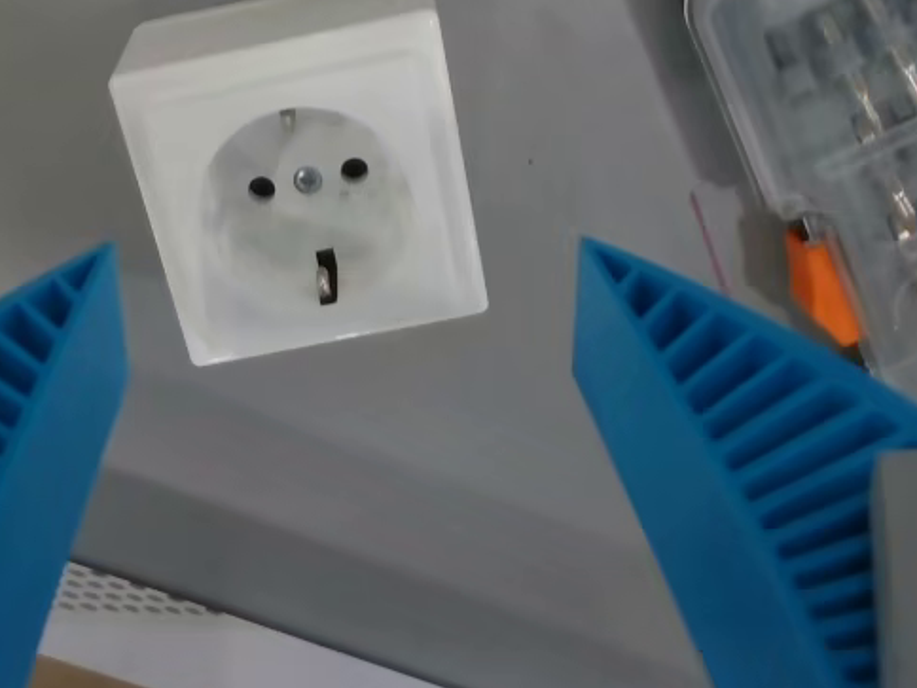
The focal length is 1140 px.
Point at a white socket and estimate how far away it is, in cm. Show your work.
Location: (290, 124)
Edge pixels: (263, 1), (335, 339)
Span in pixels = sqrt((335 - 263)**2 + (339 - 1)**2) = 346 px
Actual span ~ 7.0 cm
Distance = focal length * actual span / span in pixels = 1140 * 7.0 / 346 = 23.1 cm
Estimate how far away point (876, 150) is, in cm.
24.1
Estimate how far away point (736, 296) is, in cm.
27.5
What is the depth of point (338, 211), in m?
0.23
